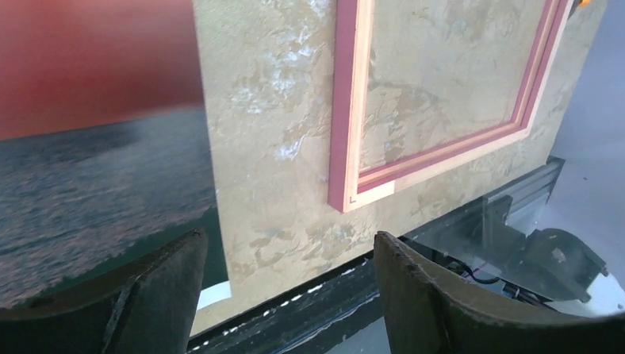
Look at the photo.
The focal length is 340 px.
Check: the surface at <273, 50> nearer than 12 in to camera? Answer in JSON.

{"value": true}

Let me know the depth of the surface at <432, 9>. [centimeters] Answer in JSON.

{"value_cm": 28.8}

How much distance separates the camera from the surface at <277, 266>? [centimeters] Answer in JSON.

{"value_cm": 29.5}

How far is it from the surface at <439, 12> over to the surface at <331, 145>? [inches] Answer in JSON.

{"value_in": 5.9}

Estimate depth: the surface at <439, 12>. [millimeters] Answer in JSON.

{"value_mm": 293}

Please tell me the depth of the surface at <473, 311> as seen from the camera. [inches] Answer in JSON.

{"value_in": 2.6}

